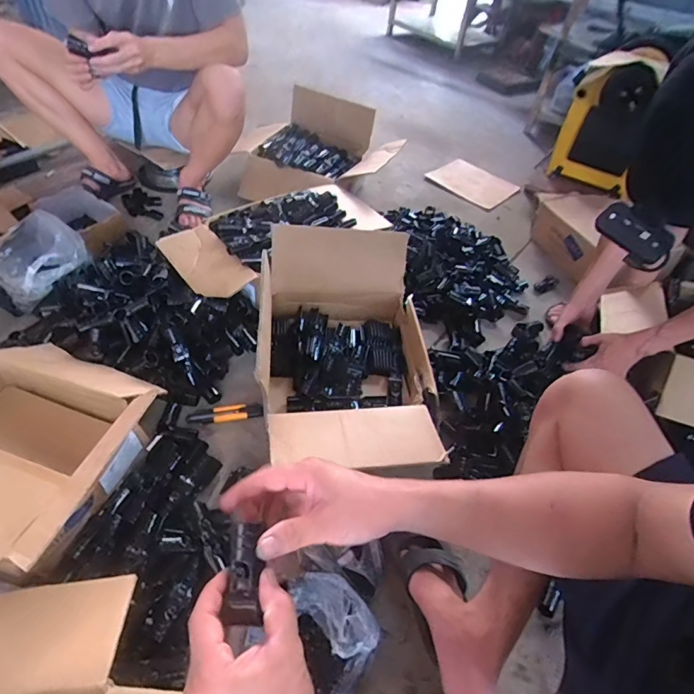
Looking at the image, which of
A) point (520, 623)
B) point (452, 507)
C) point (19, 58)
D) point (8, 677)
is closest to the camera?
point (452, 507)

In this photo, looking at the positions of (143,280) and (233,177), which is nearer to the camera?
(143,280)

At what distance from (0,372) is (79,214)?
70.8 centimetres

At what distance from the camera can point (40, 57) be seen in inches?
48.73

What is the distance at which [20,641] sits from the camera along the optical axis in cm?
53.8

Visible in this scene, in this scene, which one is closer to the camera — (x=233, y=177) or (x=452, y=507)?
(x=452, y=507)

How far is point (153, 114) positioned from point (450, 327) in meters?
1.103

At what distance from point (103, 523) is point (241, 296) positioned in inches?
22.29

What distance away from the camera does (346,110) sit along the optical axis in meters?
1.510

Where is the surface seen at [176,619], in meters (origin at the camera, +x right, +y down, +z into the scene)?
(-0.251, 0.402, 0.662)

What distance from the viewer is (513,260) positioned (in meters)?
1.401

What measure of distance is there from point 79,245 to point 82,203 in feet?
0.999

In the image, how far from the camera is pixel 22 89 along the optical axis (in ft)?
4.195

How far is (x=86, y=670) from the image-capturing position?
20.25 inches

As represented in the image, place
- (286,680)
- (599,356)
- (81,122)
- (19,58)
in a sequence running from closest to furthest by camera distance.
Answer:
(286,680) → (599,356) → (19,58) → (81,122)

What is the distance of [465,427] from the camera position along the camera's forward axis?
906mm

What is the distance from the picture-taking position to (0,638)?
1.773ft

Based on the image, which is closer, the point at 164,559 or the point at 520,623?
the point at 520,623

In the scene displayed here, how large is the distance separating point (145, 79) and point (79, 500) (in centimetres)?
122.1

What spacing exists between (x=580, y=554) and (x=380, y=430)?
40.5 cm

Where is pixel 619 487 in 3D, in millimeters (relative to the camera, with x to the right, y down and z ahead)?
(260, 134, 428)

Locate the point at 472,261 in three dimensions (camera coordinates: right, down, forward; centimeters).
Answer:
(36.1, -24.5, 128.8)

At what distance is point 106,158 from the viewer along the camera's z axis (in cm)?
142.4
